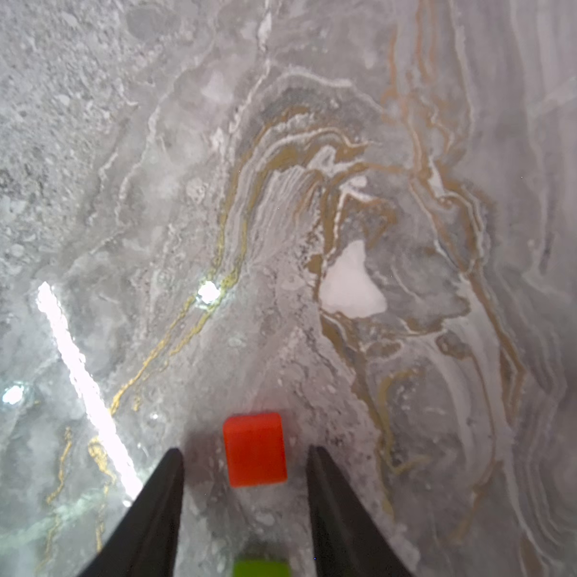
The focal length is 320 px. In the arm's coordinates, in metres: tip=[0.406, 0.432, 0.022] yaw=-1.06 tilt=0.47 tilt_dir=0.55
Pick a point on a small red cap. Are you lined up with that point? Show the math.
Small red cap: at (255, 448)
Going straight down, the gripper lands at: (244, 467)
Offset right in the image: about 0.004 m
Offset up in the image: about 0.007 m
Image right, in the arm's axes = (cos(yaw), sin(yaw)) = (cos(-1.06), sin(-1.06)) = (0.489, -0.872)
Image up, in the arm's axes = (-sin(yaw), cos(yaw)) = (0.872, 0.489)
Move = offset right * image right + offset up * image up = 0.004 * (0.489, -0.872) + 0.007 * (0.872, 0.489) = (0.008, 0.000) m
Target = tip + move = (0.406, 0.432) + (0.008, 0.000) = (0.414, 0.432) m
Distance to move = sqrt(0.008^2 + 0.000^2) = 0.008 m
Lined up (within 0.02 m)? 0.008 < 0.02, so yes
